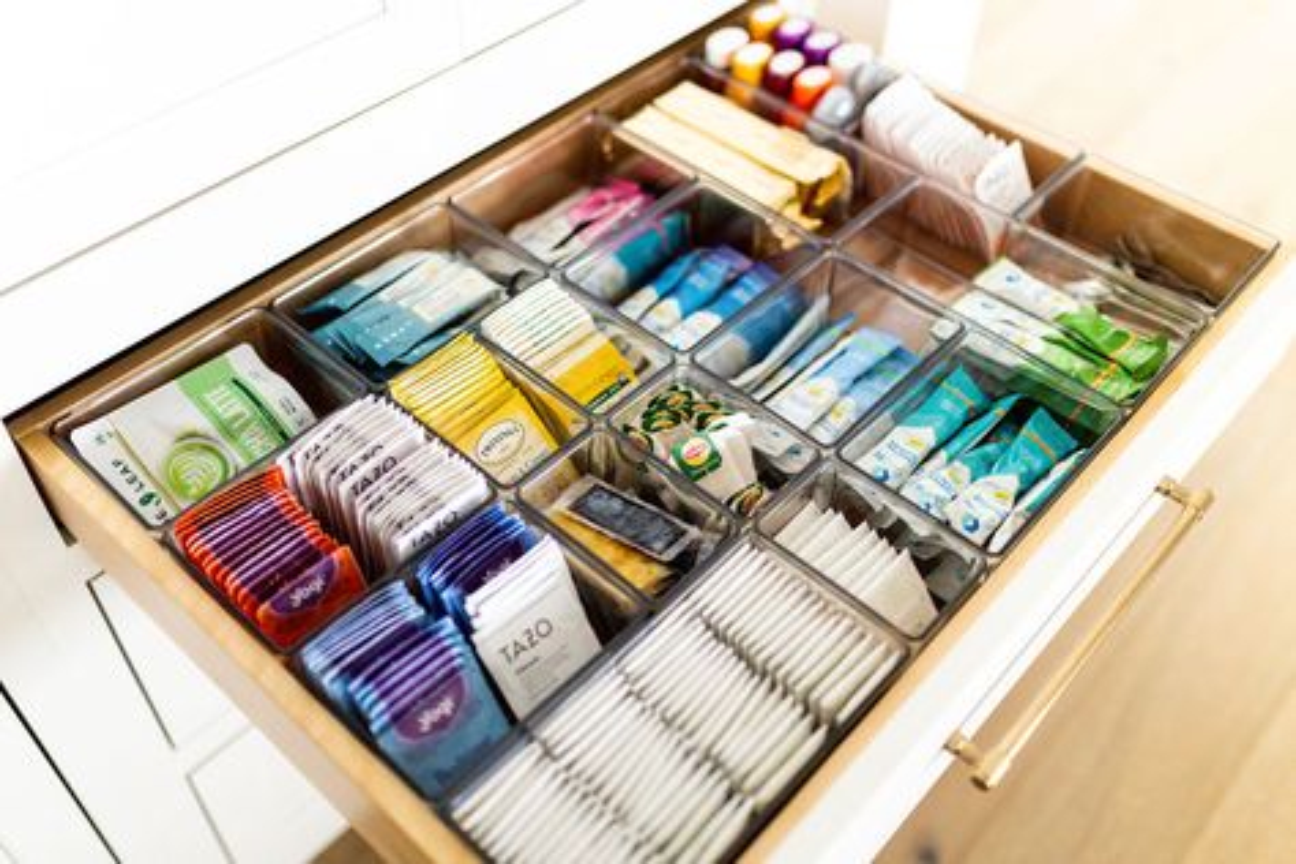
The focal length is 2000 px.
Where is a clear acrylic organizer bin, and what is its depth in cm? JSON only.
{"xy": [843, 299], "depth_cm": 92.0}
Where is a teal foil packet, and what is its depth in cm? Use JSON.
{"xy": [1010, 477], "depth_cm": 83.6}
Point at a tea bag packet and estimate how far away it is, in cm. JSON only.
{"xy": [192, 433], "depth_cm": 80.3}
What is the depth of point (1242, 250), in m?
0.892
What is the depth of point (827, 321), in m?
0.921
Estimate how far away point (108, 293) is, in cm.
76.4
